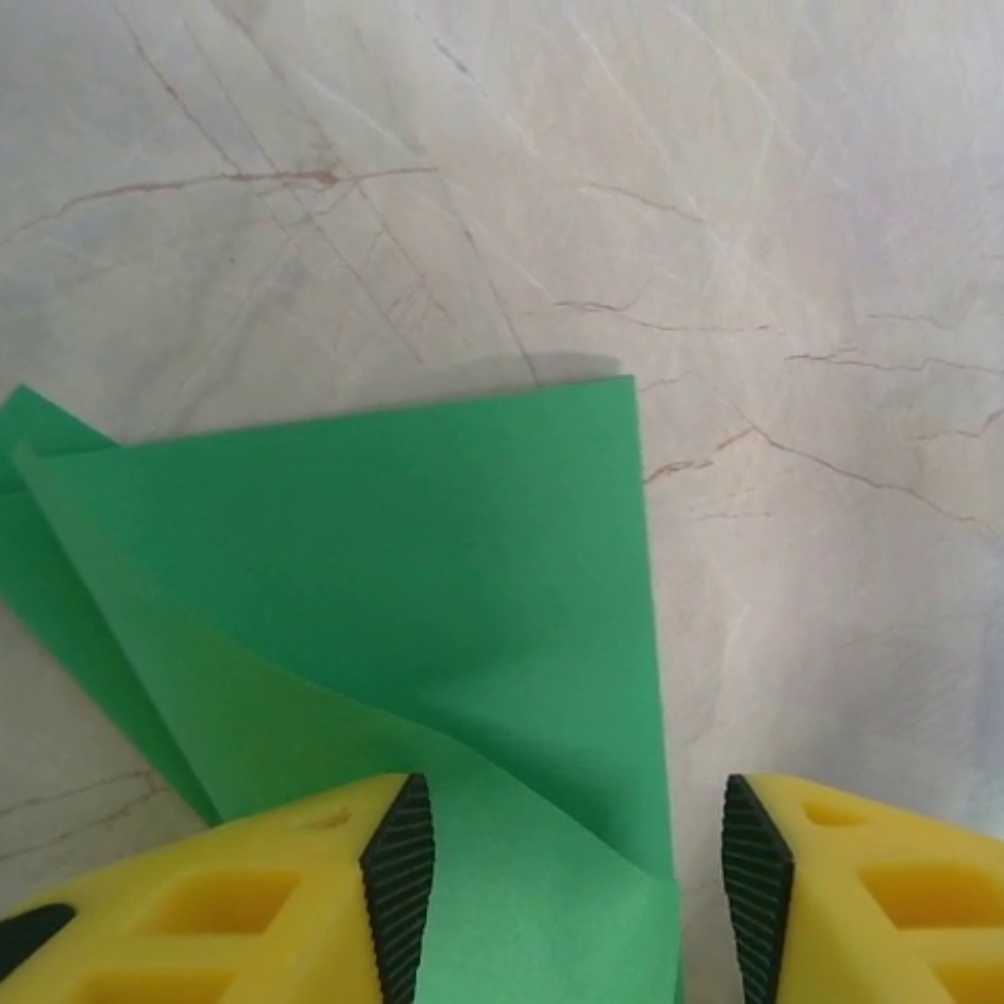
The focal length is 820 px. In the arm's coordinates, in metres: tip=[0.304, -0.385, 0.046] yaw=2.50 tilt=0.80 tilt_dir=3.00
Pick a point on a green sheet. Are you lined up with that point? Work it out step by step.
Green sheet: pixel (304, 607)
Where the gripper would land, going straight down: (458, 754)
Offset right in the image ≈ -0.021 m
Offset up in the image ≈ 0.023 m
Image right, in the arm's axes = (cos(yaw), sin(yaw)) = (cos(2.50), sin(2.50)) = (-0.801, 0.598)
Image up, in the arm's axes = (-sin(yaw), cos(yaw)) = (-0.598, -0.801)
Move = offset right × image right + offset up × image up = -0.021 × (-0.801, 0.598) + 0.023 × (-0.598, -0.801) = (0.003, -0.031) m
New position = tip + move = (0.304, -0.385) + (0.003, -0.031) = (0.307, -0.416) m
Distance to move = √(0.003² + (-0.031)²) = 0.031 m
Lined up (within 0.02 m)? 0.031 ≥ 0.02, so no
